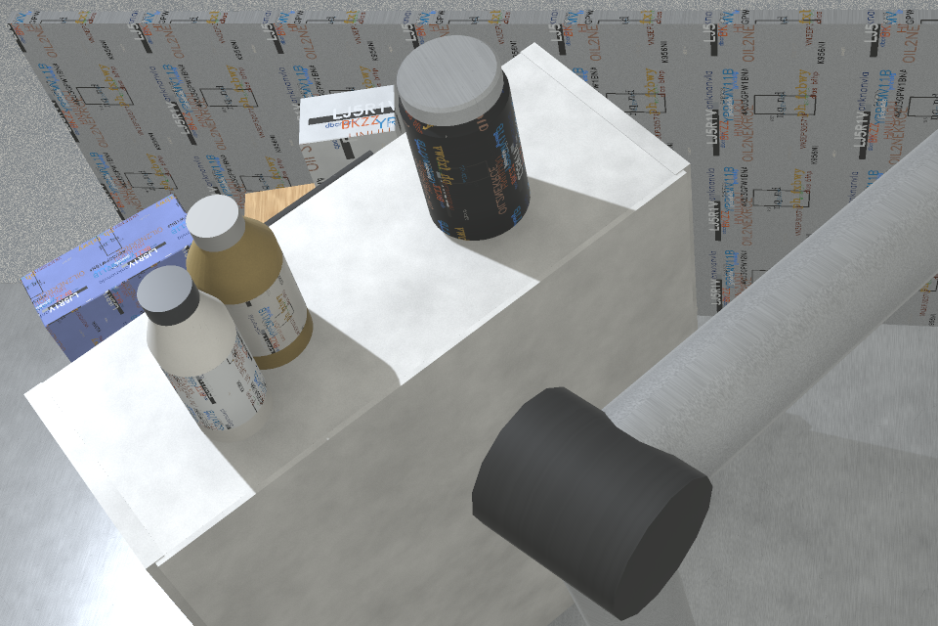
How far away does the jar located at column 463, row 137 sit from the point where this was shot? (in centimeters) Answer in a sentence. -> In this image, the depth of the jar located at column 463, row 137 is roughly 78.2 cm.
how far away is the bottle located at column 248, row 280 from the camera in this shot
(in centimeters) Answer in a sentence. -> The distance between the lens and the bottle located at column 248, row 280 is 77.1 cm.
Which is at a greater distance from the camera, point column 559, row 613 or point column 828, row 91? Answer in a sentence. -> Between point column 559, row 613 and point column 828, row 91, the more distant from the lens is point column 828, row 91.
i need the depth for point column 821, row 590
(in centimeters) Tell me briefly. -> Point column 821, row 590 is at a depth of 117.4 cm.
